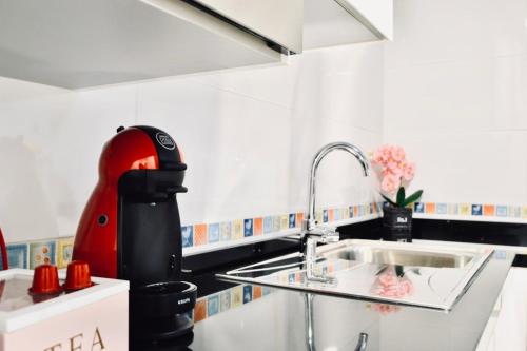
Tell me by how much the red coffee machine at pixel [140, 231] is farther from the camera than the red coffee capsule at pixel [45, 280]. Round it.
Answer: About 7 in.
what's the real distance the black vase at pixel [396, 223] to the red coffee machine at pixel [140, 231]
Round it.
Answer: That's roughly 58 in.
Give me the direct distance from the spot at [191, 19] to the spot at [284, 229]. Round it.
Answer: They're about 36 in apart.
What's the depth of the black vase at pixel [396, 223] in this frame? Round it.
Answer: Around 93 in.
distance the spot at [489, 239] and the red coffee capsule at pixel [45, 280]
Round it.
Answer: Around 73 in.
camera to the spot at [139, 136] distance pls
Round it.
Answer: The spot at [139, 136] sits about 40 in away.
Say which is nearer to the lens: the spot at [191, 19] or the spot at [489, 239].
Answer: That would be the spot at [191, 19].
